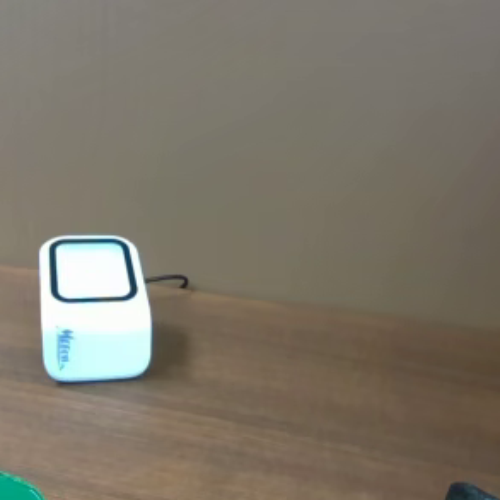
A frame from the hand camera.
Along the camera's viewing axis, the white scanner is 17.6 inches out.
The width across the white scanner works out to 3.4 inches.
